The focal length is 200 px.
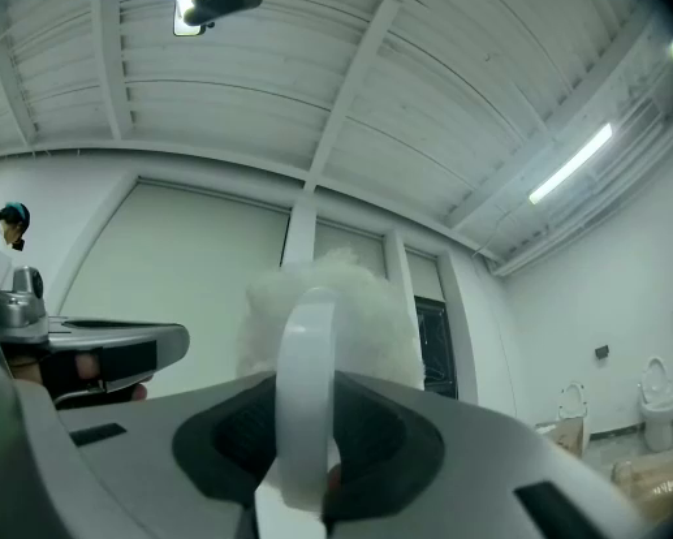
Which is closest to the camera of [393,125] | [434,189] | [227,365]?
[227,365]

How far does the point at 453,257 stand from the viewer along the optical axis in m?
2.49

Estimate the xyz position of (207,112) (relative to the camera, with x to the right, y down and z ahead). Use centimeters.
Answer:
(-107.8, -137.3, 123.1)

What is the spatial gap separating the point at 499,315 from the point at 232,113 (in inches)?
154.55

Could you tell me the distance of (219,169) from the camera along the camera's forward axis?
5.033ft

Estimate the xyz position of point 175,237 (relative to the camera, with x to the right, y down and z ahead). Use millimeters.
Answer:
(-1276, -263, 1269)

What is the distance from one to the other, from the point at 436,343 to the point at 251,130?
2844 millimetres

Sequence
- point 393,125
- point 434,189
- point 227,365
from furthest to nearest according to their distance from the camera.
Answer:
1. point 434,189
2. point 393,125
3. point 227,365

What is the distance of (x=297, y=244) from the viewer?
156.2 cm

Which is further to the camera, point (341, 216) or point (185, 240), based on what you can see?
point (341, 216)

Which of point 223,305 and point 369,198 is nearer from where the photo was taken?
point 223,305

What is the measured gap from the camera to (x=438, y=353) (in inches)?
78.16

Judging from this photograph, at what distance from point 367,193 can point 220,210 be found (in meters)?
1.41

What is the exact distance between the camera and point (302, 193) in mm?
1804

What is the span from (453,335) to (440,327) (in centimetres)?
17.4

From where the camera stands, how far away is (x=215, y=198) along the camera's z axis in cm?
160.3

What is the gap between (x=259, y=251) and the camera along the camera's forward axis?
155.2cm

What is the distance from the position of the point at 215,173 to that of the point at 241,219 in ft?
1.64

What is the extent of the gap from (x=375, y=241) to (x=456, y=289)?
3.788 ft

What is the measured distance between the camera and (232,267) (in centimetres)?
138.1

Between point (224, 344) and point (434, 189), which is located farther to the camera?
point (434, 189)

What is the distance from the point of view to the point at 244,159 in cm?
150.0

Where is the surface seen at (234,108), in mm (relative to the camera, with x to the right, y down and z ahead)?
(-818, -1359, 1257)
